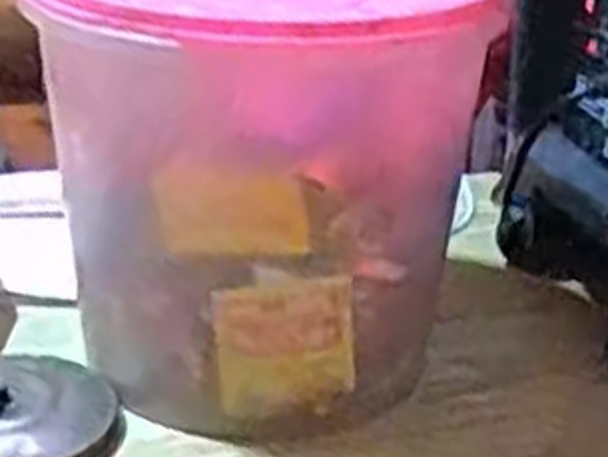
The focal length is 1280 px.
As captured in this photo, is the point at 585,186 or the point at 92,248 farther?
the point at 585,186

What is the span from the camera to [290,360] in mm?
689

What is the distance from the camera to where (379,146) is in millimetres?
677

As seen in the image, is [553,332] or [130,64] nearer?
[130,64]

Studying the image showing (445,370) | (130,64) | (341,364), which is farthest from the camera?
(445,370)

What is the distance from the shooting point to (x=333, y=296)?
669 mm

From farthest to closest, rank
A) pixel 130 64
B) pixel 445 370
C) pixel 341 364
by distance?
pixel 445 370, pixel 341 364, pixel 130 64

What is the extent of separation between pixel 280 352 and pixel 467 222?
1.123 feet

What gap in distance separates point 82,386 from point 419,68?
0.258 m

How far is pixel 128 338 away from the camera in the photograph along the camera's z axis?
731 mm

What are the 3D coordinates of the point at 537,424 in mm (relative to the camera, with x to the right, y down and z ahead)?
(135, 113, 737)

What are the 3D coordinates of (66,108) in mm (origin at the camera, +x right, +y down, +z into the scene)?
(-125, -63, 679)

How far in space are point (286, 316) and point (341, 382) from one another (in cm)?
6.0

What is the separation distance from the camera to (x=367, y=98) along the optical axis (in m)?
0.652

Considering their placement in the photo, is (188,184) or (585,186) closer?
(188,184)

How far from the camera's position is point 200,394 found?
69.9 cm

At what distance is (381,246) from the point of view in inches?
26.78

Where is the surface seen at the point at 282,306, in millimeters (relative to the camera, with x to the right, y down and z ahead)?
(-11, 40, 665)

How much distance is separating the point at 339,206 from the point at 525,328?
0.235 m

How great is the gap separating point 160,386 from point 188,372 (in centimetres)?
3.7

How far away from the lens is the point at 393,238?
0.702 meters

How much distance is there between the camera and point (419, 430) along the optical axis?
72.6 cm

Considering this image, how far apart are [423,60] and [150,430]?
25.0 centimetres
